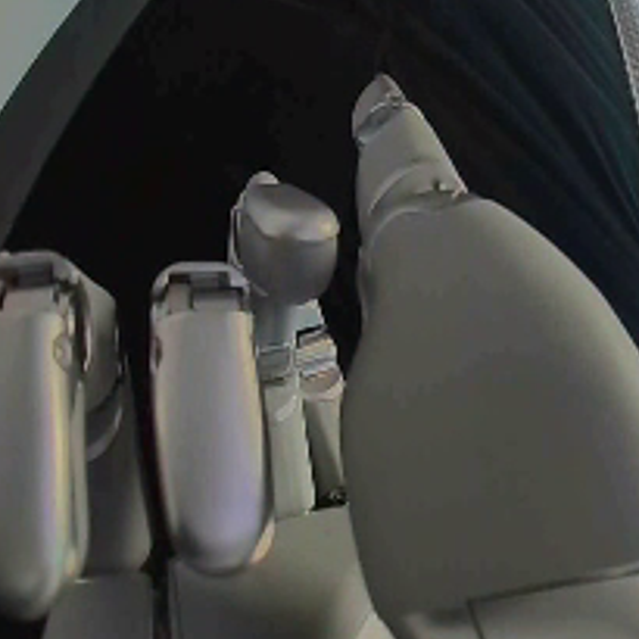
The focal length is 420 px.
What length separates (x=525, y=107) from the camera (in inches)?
41.68

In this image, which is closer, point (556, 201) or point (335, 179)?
point (335, 179)

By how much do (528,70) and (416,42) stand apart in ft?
1.556

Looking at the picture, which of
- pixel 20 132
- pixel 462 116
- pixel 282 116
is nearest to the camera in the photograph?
pixel 20 132

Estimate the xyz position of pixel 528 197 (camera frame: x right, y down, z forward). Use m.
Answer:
(0.532, -0.244, 0.967)

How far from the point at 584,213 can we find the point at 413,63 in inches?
25.12

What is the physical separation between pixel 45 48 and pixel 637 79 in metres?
2.287

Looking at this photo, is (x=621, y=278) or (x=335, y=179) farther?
(x=621, y=278)

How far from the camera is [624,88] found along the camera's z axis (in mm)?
1493

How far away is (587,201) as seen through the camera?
1087 millimetres

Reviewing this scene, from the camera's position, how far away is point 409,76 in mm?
883

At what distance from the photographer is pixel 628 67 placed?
1587 millimetres

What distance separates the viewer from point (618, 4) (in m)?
1.745

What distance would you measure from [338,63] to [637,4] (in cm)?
212.7

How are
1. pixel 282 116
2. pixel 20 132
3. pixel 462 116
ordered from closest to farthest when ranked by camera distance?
1. pixel 20 132
2. pixel 282 116
3. pixel 462 116

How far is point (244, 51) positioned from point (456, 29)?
64.8cm

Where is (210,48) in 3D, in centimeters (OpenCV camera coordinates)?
(-21.1, -39.0, 69.7)

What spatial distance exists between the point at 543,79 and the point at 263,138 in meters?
1.015

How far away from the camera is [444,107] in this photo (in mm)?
912

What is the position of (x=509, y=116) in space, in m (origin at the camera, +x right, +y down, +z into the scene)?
(0.516, -0.442, 1.014)

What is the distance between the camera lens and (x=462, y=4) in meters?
1.061

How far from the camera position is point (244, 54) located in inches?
28.52
